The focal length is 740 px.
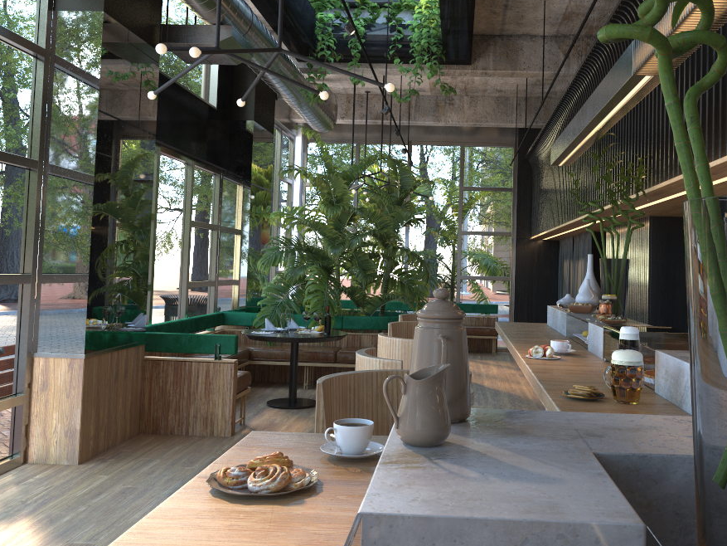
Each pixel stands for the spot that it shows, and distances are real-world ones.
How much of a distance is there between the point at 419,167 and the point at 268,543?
41.2 ft

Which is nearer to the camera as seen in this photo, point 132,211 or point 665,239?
point 132,211

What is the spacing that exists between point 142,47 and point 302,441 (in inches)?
205

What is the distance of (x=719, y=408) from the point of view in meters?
0.88

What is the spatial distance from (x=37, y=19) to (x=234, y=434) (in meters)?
3.60

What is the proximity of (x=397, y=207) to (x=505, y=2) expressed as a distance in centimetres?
293

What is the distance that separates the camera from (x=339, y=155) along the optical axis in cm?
1362

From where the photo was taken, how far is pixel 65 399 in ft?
18.1

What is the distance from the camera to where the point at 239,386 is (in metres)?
6.62

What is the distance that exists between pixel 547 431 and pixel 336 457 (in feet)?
1.85

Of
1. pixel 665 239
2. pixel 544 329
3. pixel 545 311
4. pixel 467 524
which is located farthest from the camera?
pixel 545 311

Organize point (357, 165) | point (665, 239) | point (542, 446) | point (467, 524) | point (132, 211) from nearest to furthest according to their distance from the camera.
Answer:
point (467, 524) < point (542, 446) < point (132, 211) < point (665, 239) < point (357, 165)

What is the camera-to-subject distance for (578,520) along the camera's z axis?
802mm

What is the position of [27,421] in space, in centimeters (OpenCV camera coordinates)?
(-237, 104, 556)

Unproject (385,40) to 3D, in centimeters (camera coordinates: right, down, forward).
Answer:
(26, -285, 889)

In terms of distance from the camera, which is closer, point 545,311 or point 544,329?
point 544,329

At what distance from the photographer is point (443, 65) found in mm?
9154

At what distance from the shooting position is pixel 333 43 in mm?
8526

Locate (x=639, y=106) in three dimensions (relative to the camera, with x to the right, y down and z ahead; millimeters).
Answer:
(2038, -1228, 5230)

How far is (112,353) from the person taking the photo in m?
5.94

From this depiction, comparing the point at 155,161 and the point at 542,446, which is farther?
the point at 155,161

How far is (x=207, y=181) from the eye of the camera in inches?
361

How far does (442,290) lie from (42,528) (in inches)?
147
